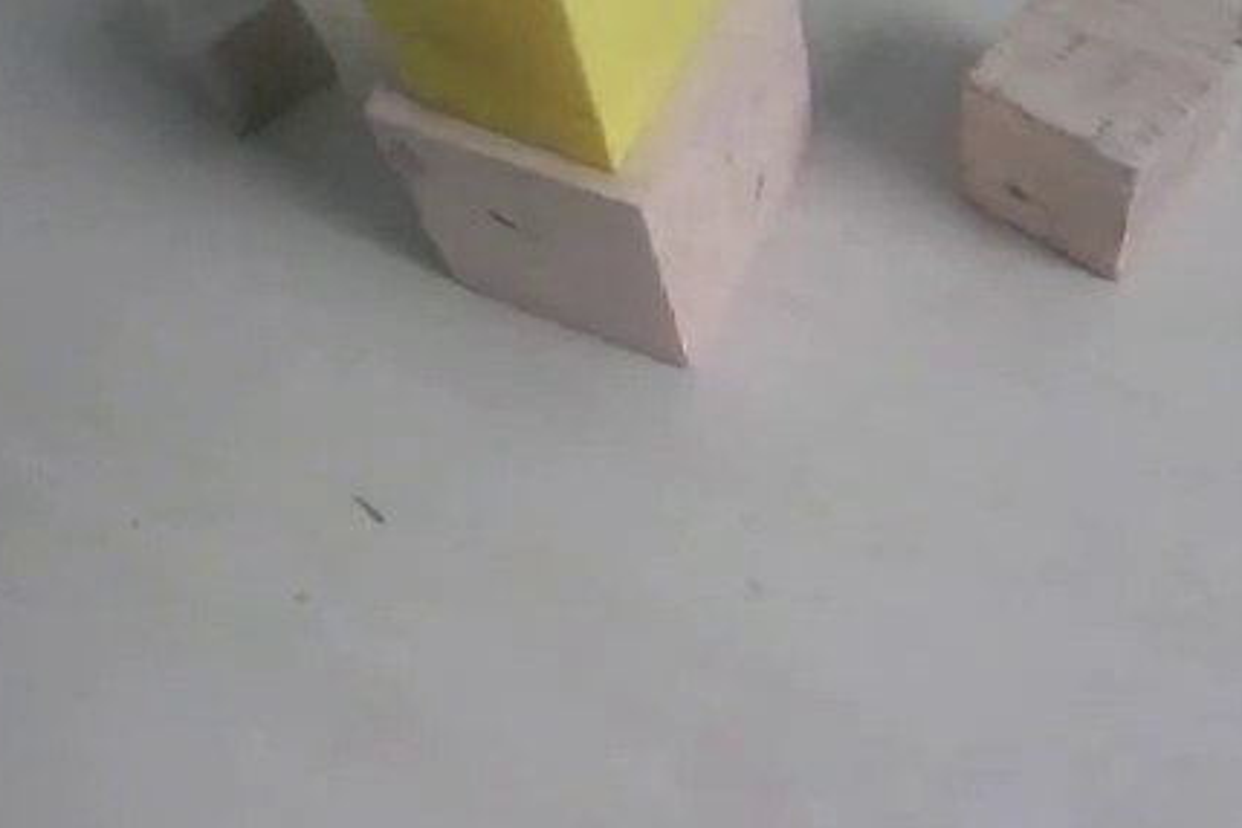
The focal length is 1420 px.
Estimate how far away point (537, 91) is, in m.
0.321
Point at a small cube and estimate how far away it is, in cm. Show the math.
Position in the image: (1104, 120)
Opposite edges: (1007, 27), (1197, 168)
Apparent span = sqrt((1197 - 1007)^2 + (168 - 27)^2) = 237 px
Real span ≈ 6.0 cm
Depth = focal length * real span / apparent span = 1420 * 6.0 / 237 = 35.9 cm
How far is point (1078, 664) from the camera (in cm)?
35.0
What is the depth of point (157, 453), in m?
0.441
